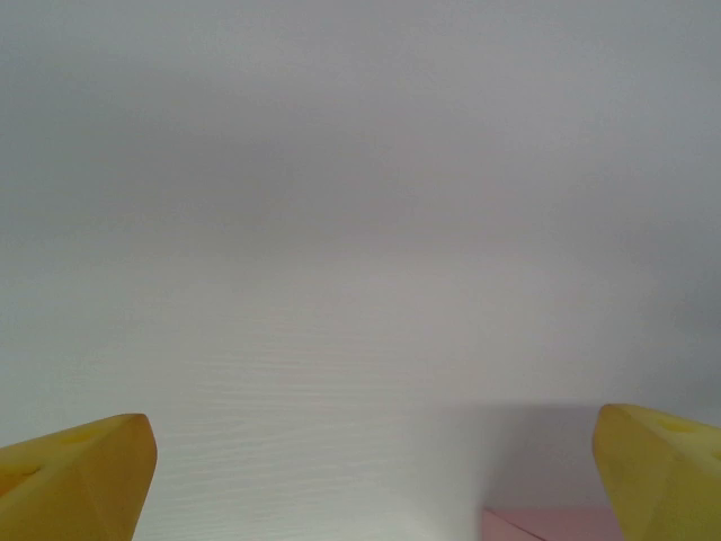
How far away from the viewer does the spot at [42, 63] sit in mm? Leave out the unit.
239
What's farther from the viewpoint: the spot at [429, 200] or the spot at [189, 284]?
spot at [429, 200]
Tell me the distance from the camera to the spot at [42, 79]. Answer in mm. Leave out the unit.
238
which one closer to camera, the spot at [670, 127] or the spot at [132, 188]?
spot at [132, 188]
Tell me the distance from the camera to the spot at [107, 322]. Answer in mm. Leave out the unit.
225
